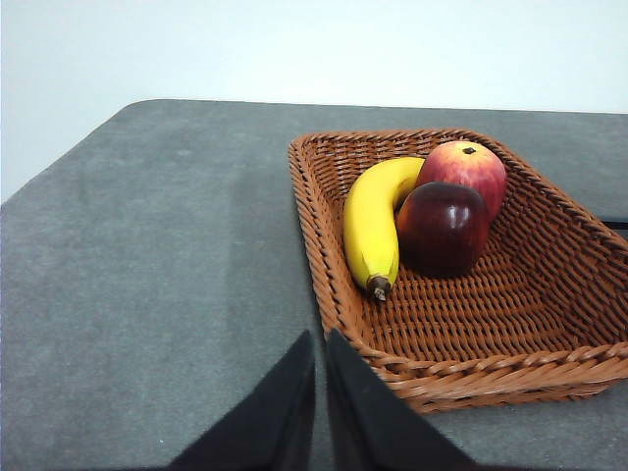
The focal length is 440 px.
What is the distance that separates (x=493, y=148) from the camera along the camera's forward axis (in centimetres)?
41.5

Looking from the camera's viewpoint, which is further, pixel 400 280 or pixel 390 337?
pixel 400 280

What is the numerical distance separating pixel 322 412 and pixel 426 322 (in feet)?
0.32

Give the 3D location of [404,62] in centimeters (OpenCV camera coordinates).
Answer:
(13.3, -27.8, 71.6)

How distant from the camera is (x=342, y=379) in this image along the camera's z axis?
3.70 inches

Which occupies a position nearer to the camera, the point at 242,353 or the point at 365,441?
the point at 365,441

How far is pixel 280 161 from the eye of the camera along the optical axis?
54.0 cm

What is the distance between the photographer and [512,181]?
38.3 centimetres

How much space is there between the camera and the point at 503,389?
8.03 inches

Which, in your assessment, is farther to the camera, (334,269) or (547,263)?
(547,263)

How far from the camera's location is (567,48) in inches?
27.69

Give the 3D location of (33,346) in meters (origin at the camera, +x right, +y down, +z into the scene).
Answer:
(-0.180, 0.070, 0.281)

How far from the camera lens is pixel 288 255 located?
0.37 m

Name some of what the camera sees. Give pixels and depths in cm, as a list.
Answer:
- wicker basket (324, 256): 26.7 cm
- banana (374, 226): 32.0 cm
- dark maroon fruit (444, 226): 30.5 cm
- red-orange fruit (463, 166): 34.5 cm

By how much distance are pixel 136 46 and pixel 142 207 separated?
1.252 feet

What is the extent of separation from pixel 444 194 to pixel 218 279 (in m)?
0.18

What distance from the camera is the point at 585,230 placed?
0.992ft

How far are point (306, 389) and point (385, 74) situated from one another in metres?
0.70
